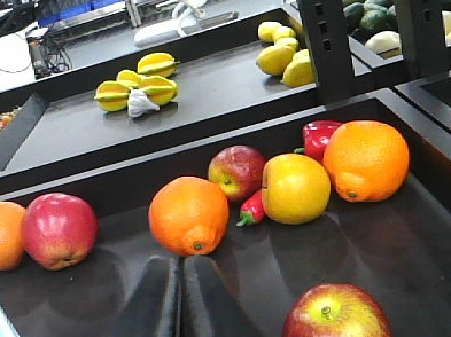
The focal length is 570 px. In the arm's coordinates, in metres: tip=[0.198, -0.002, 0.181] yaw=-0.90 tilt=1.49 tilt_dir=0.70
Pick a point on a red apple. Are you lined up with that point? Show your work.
Red apple: pixel (337, 336)
Going straight down, the gripper lands: below the image
Gap right in the image ≈ 0.044 m
Gap up in the image ≈ 0.204 m
Image right, in the arm's axes = (cos(yaw), sin(yaw)) = (cos(-0.90), sin(-0.90)) = (0.622, -0.783)
Image up, in the arm's axes = (-sin(yaw), cos(yaw)) = (0.783, 0.622)
Move = gap right × image right + gap up × image up = 0.044 × (0.622, -0.783) + 0.204 × (0.783, 0.622) = (0.187, 0.092) m
New position = tip + move = (0.198, -0.002) + (0.187, 0.092) = (0.385, 0.090) m
Distance to move = √(0.187² + 0.092²) = 0.208 m
Lined up (within 0.02 m)? 0.208 ≥ 0.02, so no
